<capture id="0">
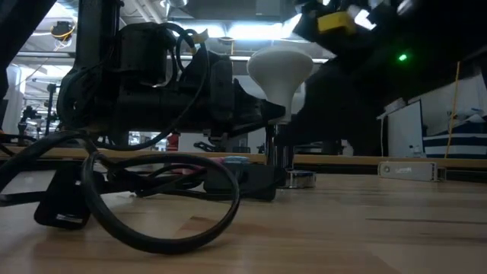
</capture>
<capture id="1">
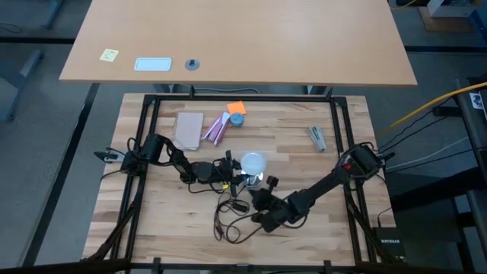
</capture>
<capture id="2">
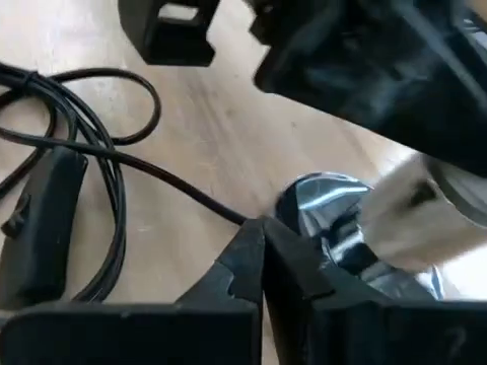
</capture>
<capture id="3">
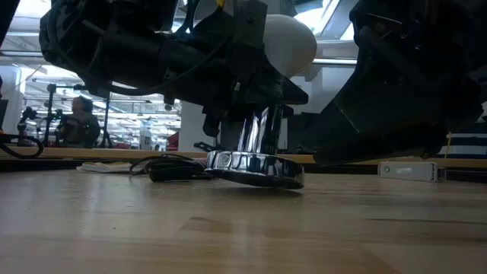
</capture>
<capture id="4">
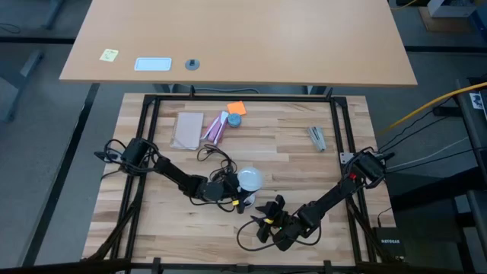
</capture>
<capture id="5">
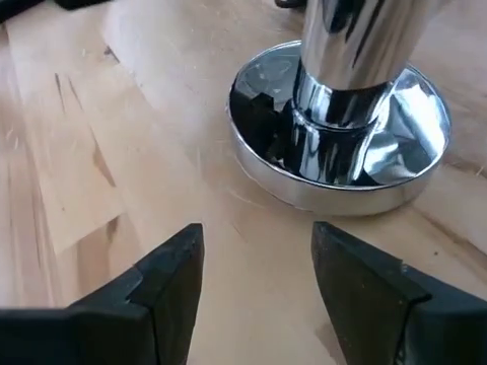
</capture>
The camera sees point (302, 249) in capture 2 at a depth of 8.0 cm.
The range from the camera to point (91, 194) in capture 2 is 17.2 cm.
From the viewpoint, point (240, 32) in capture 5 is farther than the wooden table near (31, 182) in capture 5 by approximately 4.0 cm.
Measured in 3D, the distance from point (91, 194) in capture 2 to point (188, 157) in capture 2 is 6.2 cm.
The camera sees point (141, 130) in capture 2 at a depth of 20.7 cm.
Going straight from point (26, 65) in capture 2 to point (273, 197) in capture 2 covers 18.2 cm.
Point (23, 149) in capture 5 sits 24.7 cm from the camera.
